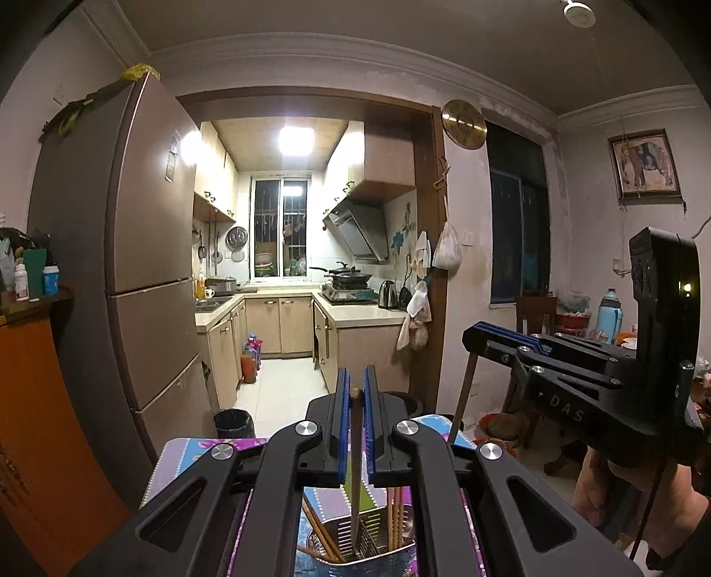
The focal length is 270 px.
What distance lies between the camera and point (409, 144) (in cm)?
159.4

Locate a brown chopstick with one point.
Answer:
(356, 465)

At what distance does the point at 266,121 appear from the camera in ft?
6.000

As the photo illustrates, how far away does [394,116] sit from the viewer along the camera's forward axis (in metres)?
1.397

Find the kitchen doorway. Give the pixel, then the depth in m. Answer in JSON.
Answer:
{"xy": [289, 310], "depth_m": 3.012}

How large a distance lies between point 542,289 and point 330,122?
89.29 inches

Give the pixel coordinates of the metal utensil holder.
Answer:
(356, 544)

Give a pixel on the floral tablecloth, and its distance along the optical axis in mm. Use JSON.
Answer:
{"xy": [196, 448], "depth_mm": 523}

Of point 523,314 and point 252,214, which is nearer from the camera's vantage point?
point 523,314

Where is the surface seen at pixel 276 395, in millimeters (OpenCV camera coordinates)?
(-687, 825, 2260)

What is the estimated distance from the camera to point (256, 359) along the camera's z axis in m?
2.612

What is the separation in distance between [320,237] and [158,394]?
2.978 m

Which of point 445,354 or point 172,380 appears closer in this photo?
point 172,380

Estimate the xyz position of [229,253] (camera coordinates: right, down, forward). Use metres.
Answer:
(-1.556, -0.614, 3.133)

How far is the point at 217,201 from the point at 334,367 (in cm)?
176.7

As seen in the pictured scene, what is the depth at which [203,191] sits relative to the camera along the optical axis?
170.3 cm

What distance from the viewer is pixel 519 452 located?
1336 mm

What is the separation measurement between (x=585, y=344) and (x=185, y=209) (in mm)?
1245

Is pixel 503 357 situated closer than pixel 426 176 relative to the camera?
Yes

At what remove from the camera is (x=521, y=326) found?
1.687 m

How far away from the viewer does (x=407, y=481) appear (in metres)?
0.066
